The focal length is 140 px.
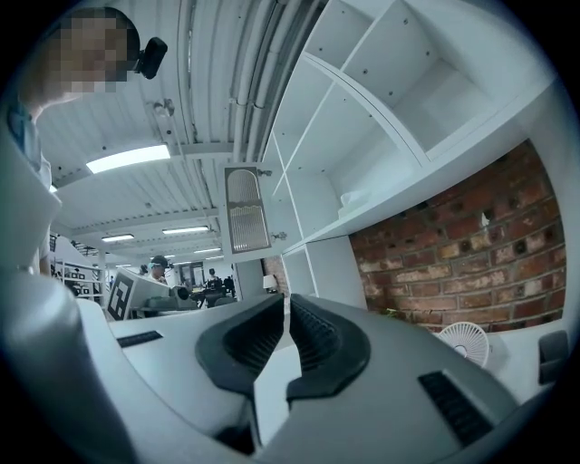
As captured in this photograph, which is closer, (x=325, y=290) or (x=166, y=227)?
(x=325, y=290)

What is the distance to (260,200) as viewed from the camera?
2.677 ft

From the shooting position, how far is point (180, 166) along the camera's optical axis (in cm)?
170.8

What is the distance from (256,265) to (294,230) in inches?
81.27

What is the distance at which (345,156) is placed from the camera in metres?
0.545

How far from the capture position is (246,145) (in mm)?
1524

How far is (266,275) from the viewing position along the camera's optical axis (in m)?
2.536

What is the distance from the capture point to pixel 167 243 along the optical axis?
322.0cm

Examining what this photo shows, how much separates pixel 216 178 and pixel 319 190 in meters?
2.306

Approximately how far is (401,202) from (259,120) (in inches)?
54.83

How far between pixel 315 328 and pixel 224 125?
2053 millimetres

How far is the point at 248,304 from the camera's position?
0.281ft

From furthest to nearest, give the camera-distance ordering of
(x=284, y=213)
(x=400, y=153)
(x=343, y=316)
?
(x=284, y=213)
(x=400, y=153)
(x=343, y=316)

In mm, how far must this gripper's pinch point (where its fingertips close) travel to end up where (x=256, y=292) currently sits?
2656

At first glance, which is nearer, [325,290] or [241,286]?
[325,290]

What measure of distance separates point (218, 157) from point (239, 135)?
1.927 feet

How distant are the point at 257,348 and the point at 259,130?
1.640 meters

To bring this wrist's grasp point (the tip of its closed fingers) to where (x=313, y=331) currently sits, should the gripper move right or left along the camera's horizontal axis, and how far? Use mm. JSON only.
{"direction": "right", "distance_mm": 23}

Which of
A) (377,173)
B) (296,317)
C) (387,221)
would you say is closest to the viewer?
(296,317)

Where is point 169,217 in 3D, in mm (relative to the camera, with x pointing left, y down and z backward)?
(2928, -305, -2734)

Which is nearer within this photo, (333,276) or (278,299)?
(278,299)

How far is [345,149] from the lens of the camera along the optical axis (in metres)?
0.506

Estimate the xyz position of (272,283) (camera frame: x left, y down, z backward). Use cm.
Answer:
(24.3, 79.5, -194.9)

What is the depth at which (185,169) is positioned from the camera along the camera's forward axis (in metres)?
1.816

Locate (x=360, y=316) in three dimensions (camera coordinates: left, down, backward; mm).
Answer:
(-43, 52, -69)

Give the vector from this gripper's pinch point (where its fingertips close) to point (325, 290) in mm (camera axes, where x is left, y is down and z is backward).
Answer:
(-141, 168, -358)

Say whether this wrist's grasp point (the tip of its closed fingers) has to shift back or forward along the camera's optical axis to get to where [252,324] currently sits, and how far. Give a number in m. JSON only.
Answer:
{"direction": "back", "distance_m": 0.036}
